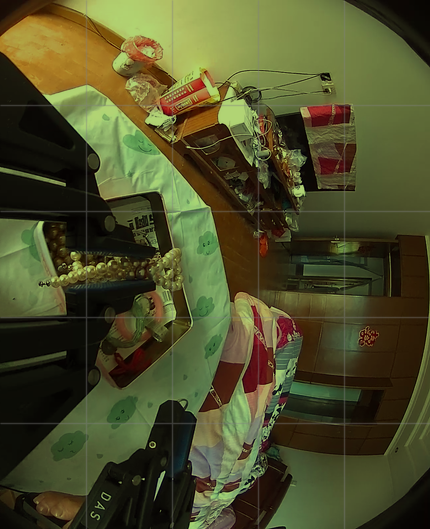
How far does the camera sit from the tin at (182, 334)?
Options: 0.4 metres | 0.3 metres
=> 0.3 metres
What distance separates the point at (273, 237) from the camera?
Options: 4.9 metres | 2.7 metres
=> 2.7 metres
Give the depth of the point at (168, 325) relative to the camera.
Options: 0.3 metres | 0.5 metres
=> 0.3 metres
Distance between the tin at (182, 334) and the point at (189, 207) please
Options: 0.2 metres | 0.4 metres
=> 0.2 metres
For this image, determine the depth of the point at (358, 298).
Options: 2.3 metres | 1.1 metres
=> 2.3 metres
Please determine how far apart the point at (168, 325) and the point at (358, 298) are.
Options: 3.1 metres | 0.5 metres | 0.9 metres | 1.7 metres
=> 3.1 metres
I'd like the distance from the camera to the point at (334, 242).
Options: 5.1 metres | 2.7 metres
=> 2.7 metres
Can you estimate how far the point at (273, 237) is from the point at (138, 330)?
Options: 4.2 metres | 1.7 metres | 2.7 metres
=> 2.7 metres
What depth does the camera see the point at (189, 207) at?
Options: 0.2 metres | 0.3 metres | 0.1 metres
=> 0.3 metres
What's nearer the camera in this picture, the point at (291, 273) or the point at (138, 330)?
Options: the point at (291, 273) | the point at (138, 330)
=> the point at (138, 330)
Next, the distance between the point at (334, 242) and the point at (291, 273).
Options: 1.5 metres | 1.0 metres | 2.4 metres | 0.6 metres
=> 1.5 metres
